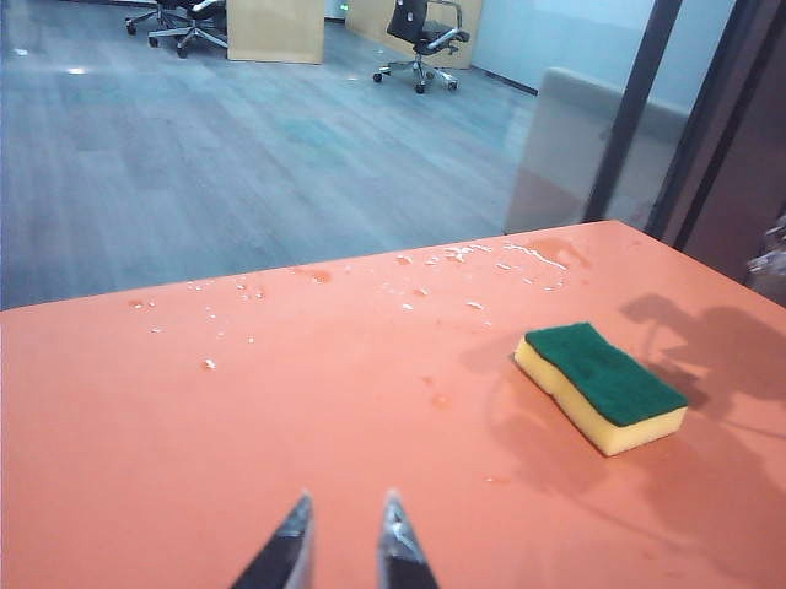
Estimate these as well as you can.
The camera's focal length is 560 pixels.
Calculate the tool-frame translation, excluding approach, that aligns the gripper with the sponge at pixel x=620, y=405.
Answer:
0.149 m to the right, 0.161 m down
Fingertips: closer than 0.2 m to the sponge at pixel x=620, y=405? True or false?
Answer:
false
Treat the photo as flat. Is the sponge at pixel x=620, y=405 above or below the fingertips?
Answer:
above
